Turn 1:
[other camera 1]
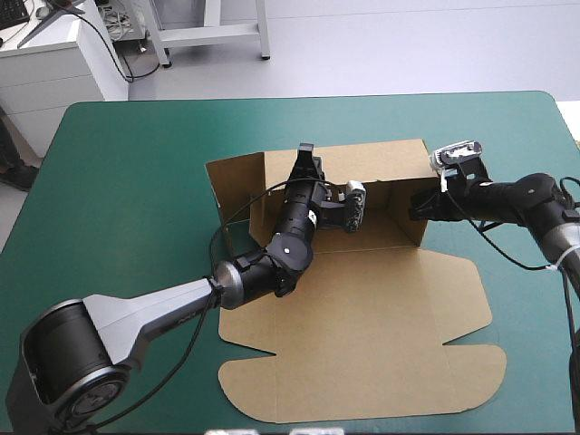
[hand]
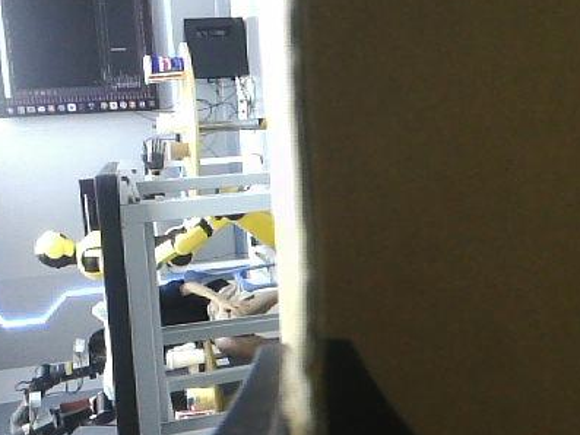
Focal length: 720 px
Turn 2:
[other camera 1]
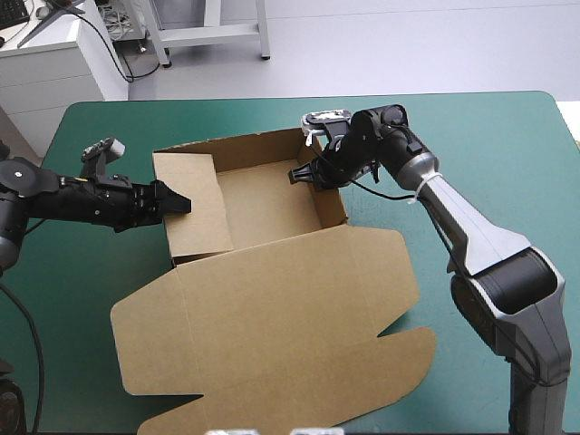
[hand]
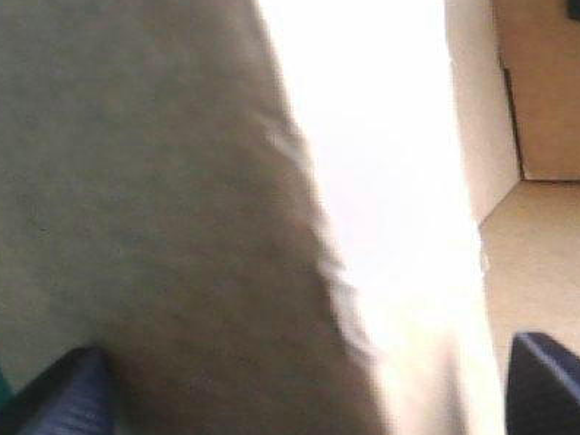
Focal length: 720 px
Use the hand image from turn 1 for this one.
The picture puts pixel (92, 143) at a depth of 5.8 m.
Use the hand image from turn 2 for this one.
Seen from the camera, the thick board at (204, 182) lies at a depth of 0.1 m.
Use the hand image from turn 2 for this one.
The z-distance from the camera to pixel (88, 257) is 0.1 m.
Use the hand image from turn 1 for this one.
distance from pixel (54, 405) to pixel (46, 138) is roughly 4.1 m
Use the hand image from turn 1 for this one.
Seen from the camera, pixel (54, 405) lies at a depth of 1.9 m.
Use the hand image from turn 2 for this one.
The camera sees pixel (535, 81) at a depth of 0.4 m.
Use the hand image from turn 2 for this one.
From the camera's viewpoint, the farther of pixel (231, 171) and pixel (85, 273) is pixel (85, 273).
